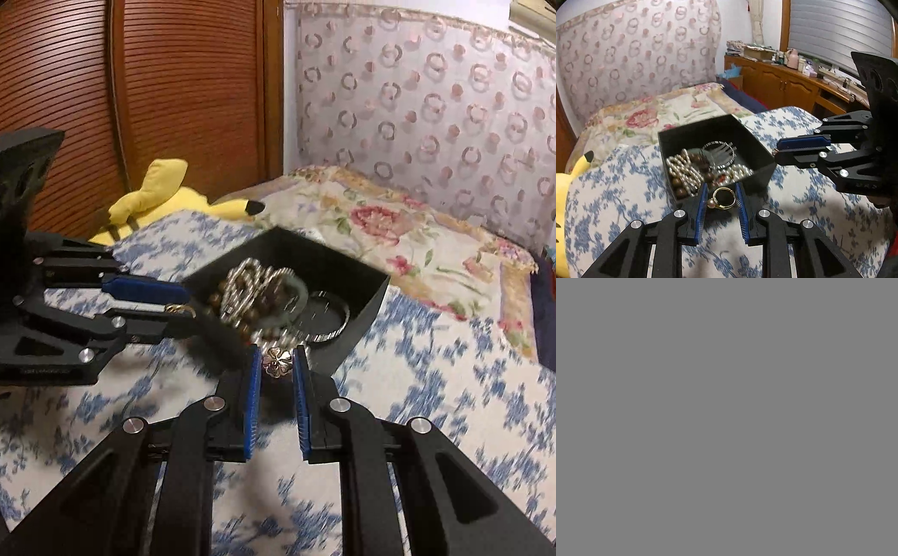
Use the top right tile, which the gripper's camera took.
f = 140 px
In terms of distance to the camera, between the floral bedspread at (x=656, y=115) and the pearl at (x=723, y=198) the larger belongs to the floral bedspread.
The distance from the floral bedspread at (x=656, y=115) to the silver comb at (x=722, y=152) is 33.9 inches.
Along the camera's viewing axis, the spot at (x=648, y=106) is 40.5 inches out.
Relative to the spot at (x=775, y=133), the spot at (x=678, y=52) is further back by 51.5 inches.
